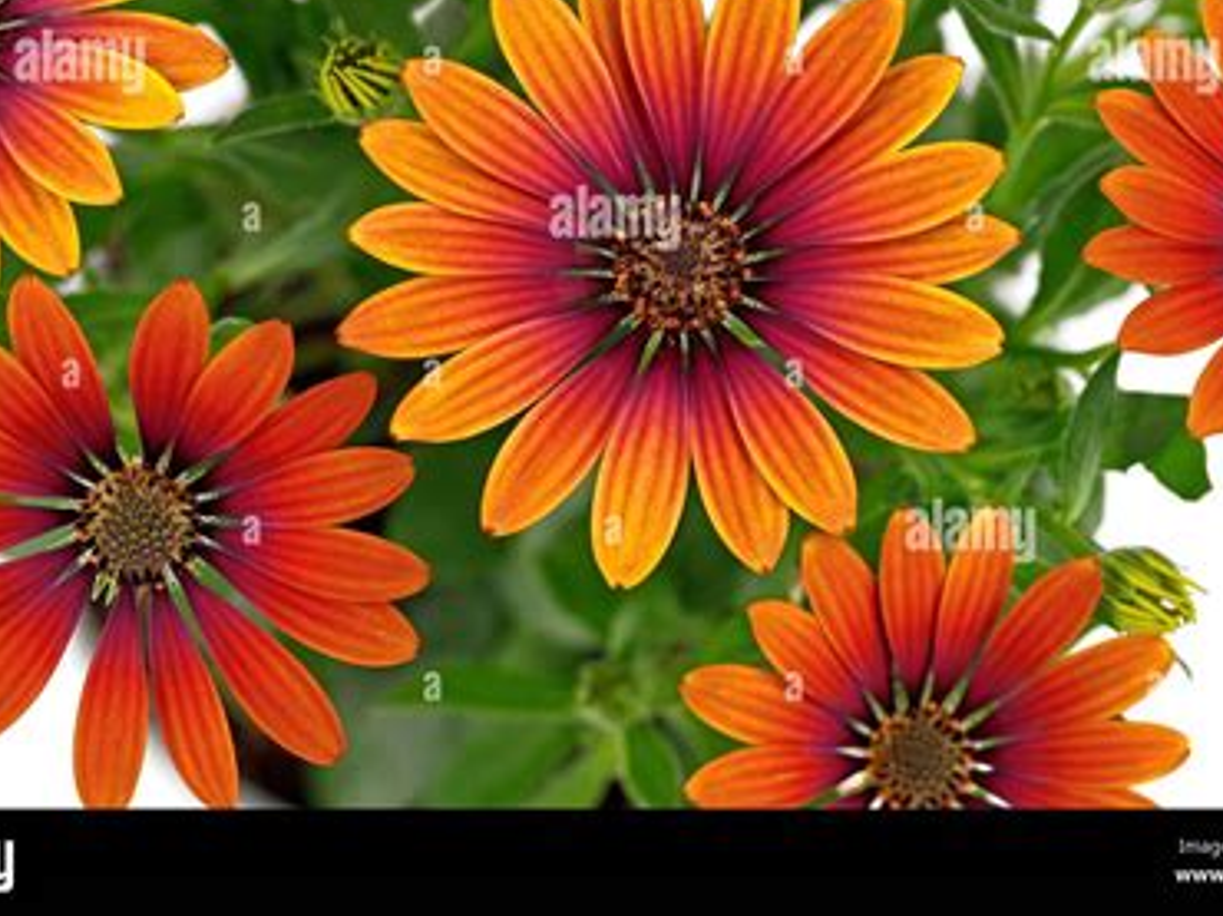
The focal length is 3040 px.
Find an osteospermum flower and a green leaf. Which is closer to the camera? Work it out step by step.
Osteospermum flower: at (679, 252), depth ~ 30.9 cm
Green leaf: at (484, 692), depth ~ 34.0 cm
Depths: 30.9 < 34.0
Closer to the camera: osteospermum flower
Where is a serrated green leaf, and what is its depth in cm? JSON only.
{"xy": [996, 14], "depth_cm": 29.9}
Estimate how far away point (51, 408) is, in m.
0.30
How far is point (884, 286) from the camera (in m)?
0.29
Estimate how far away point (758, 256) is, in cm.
30.6
